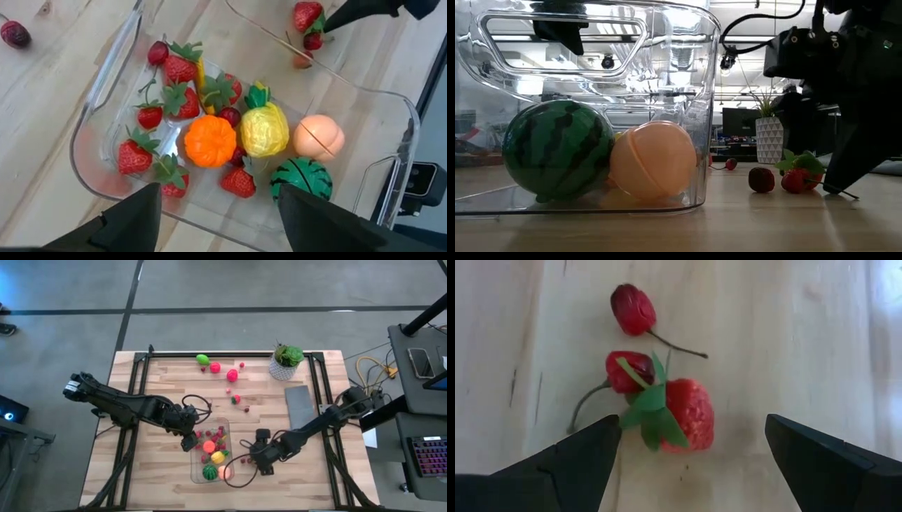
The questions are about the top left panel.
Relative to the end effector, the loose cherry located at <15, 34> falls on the left.
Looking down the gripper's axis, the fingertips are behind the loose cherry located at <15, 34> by 146mm.
